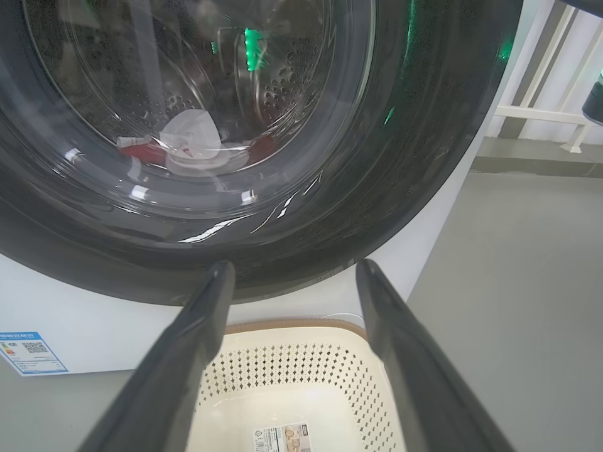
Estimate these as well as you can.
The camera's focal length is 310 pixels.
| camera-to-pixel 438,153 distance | 0.270m |
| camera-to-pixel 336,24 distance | 0.272m |
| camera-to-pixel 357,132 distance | 0.291m |
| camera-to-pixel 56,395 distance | 0.448m |
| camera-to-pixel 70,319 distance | 0.381m |
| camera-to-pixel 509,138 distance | 1.530m |
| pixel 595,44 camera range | 1.182m |
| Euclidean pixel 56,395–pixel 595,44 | 1.978m |
